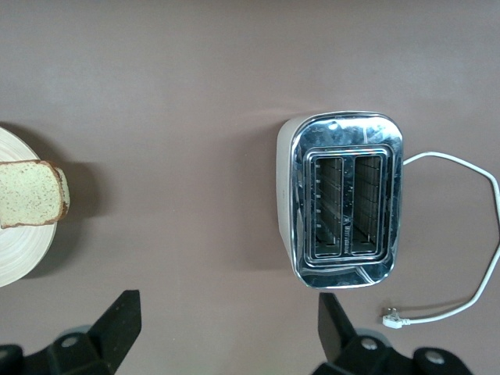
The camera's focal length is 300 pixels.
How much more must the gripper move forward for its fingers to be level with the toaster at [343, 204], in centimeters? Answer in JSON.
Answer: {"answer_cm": 25}
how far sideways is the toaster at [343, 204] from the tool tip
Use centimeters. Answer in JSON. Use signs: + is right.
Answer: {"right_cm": 14}
